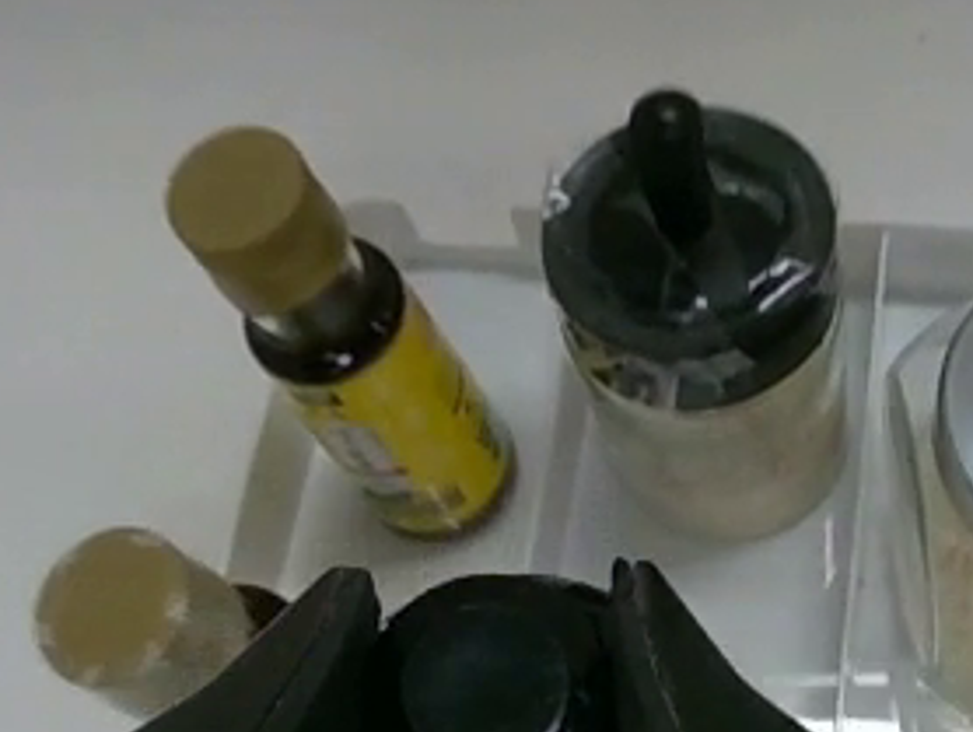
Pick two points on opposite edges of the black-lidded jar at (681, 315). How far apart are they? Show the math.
Real span: about 5.7 cm
Opposite edges: (564, 322), (837, 308)
Span in the image = sqrt((837 - 564)^2 + (322 - 308)^2) = 273 px
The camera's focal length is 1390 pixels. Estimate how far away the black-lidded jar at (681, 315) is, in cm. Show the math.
Distance from the camera = focal length * real span / span in the image = 1390 * 5.7 / 273 = 29.0 cm
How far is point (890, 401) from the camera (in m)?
0.37
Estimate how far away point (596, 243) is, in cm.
28.7
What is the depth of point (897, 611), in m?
0.35
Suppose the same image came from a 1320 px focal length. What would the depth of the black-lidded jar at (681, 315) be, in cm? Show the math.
Distance from the camera = focal length * real span / span in the image = 1320 * 5.7 / 273 = 27.6 cm
